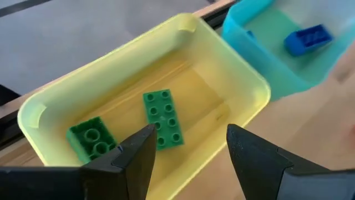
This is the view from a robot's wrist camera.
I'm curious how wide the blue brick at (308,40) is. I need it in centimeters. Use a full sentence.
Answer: Side to side, the width of the blue brick at (308,40) is about 3.4 cm.
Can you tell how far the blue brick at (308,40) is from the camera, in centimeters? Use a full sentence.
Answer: The depth of the blue brick at (308,40) is 26.3 cm.
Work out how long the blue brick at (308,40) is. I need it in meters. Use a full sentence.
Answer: The estimate for the length of the blue brick at (308,40) is 0.066 m.
